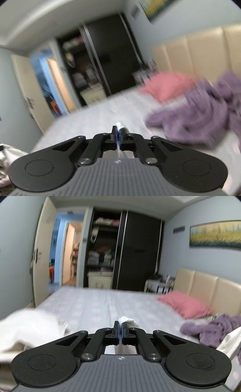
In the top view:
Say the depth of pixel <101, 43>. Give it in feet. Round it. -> 8 feet
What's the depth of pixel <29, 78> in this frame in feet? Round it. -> 7 feet
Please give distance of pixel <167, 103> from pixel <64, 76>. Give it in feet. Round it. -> 8 feet
